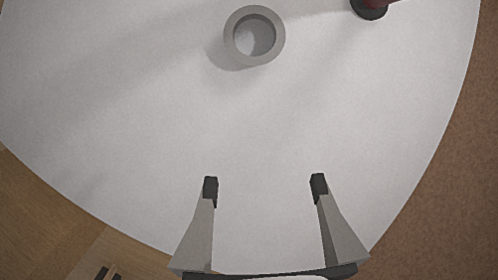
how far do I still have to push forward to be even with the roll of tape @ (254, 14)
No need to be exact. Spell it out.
Thirty-two centimetres.
